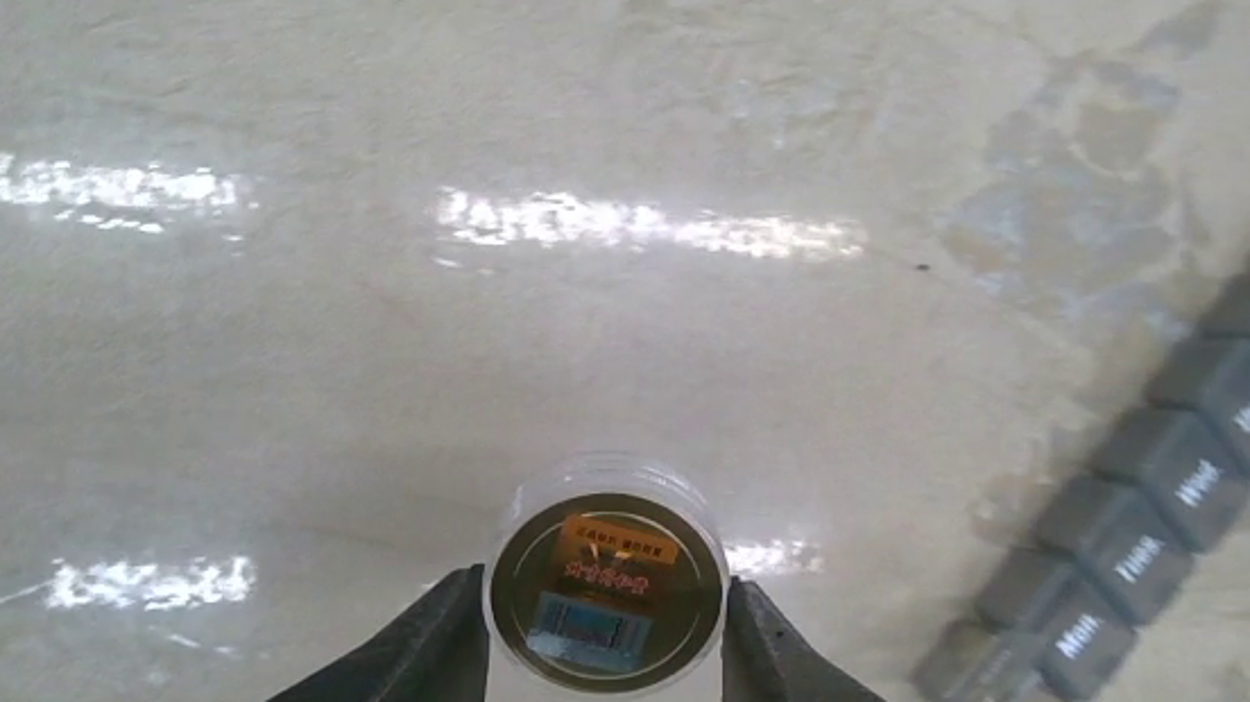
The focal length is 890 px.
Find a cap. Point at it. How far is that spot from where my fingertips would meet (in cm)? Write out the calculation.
Where the fingertips would meet: pixel (604, 592), depth ≈ 14.8 cm
Cap: pixel (605, 598), depth ≈ 13.9 cm
Ahead = object depth − fingertip depth = 13.9 − 14.8 = -0.9 cm
Right of the fingertips ≈ 0.1 cm
Down from the fingertips ≈ -0.1 cm
Straight-line distance = √(ahead² + right² + down²) = √((-0.9)² + 0.1² + (-0.1)²) = 0.9 cm
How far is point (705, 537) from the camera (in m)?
0.139
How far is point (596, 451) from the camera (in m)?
0.223
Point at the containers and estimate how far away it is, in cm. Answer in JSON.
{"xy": [1183, 474], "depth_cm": 25.1}
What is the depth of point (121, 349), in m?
0.188
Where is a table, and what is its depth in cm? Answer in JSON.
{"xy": [367, 78], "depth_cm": 19.5}
